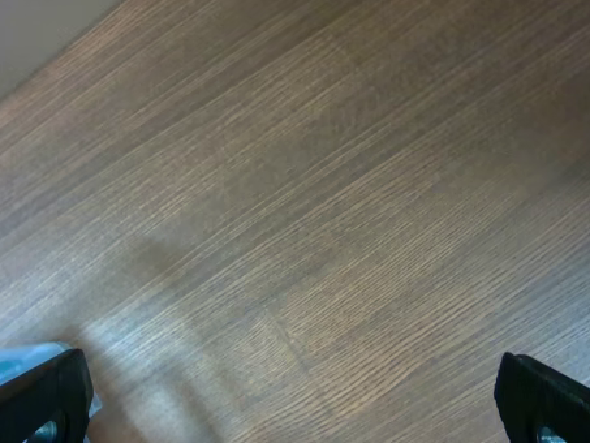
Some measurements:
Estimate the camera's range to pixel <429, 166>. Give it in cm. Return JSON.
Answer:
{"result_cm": 32.1}
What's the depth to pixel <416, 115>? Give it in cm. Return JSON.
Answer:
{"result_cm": 32.7}
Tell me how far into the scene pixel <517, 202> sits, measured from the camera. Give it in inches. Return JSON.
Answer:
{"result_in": 12.2}
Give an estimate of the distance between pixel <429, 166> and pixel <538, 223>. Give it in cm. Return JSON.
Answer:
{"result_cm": 9.0}
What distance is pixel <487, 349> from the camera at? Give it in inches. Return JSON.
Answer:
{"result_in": 11.9}
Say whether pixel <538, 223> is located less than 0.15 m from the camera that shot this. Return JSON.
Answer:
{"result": false}
